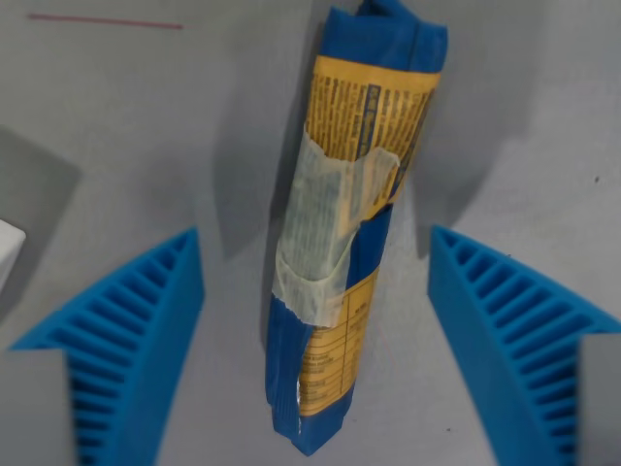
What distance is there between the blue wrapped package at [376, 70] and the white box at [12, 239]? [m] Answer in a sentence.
In the real scene, the blue wrapped package at [376, 70] and the white box at [12, 239] are separated by 0.134 m, point to point.
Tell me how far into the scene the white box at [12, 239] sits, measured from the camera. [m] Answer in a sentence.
In camera coordinates, the white box at [12, 239] has a depth of 0.198 m.
